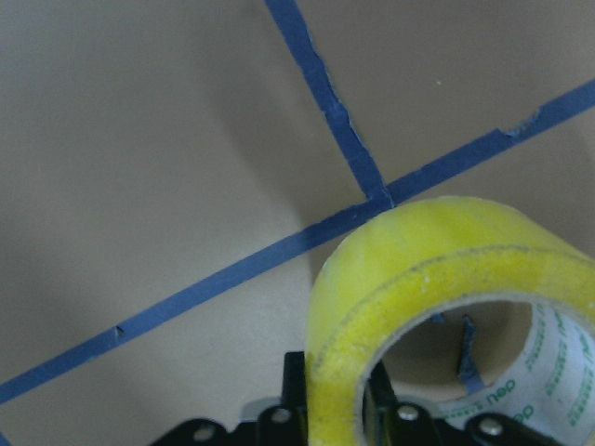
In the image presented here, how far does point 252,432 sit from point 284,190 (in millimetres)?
100

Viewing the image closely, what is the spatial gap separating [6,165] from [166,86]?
0.080 metres

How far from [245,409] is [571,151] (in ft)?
0.624

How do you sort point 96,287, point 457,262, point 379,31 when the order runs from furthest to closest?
1. point 96,287
2. point 379,31
3. point 457,262

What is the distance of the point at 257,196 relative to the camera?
0.607 ft

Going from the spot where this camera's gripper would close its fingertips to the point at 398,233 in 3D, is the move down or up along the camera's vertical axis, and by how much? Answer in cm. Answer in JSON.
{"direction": "up", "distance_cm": 5.4}

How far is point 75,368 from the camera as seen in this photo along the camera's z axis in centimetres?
21.6

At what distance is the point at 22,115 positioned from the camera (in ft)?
0.581

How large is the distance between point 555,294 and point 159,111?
0.505ft

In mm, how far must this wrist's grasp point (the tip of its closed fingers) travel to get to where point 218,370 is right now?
76

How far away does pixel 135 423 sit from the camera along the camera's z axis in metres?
0.226

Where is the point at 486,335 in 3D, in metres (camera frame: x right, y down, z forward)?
(0.087, 0.053, 0.201)

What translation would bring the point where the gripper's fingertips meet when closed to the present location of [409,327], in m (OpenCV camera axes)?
(0.020, -0.027, -0.034)

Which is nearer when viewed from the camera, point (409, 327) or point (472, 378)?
point (409, 327)

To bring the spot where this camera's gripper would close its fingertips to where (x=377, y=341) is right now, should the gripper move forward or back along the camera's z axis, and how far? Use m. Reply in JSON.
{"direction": "back", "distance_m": 0.033}

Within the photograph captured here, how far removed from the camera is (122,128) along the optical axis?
0.177 m

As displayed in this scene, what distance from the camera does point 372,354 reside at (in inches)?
5.09

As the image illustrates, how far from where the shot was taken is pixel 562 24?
161 mm

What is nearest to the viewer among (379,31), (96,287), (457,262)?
(457,262)

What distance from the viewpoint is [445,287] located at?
120 mm

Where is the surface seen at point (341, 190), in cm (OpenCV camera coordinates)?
(1.8, -1.4, 18.3)

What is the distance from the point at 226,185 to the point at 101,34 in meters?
0.075

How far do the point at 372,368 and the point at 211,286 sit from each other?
9.3cm

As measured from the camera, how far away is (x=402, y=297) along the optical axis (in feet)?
0.400

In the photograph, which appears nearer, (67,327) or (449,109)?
(449,109)

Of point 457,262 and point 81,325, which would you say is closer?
point 457,262

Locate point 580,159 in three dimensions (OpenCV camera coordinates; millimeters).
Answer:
(115, -26, 176)
